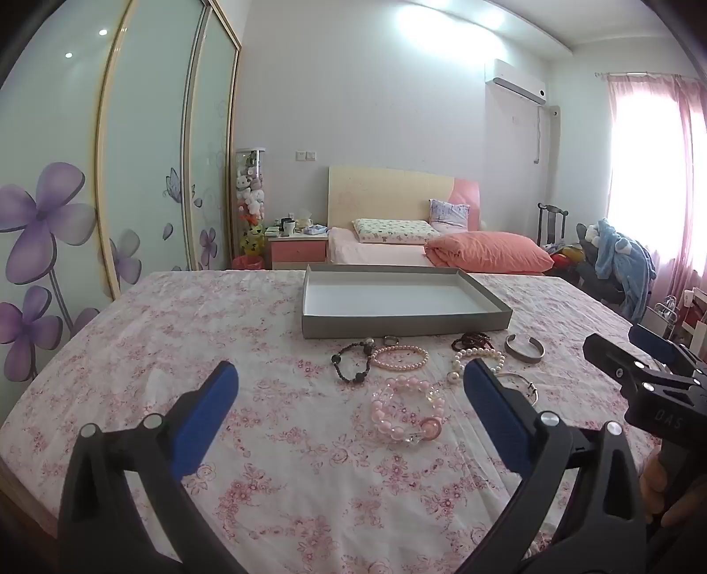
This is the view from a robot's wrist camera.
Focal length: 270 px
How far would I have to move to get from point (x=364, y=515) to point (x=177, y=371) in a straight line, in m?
About 0.257m.

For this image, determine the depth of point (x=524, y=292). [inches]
The camera is 21.7in from point (x=524, y=292).

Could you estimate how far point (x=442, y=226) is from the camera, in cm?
Depth: 226.7cm.

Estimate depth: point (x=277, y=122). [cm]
It's roughly 198.2cm from the lens.

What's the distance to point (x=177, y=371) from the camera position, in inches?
10.4in or so.

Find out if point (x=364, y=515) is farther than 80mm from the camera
Yes.

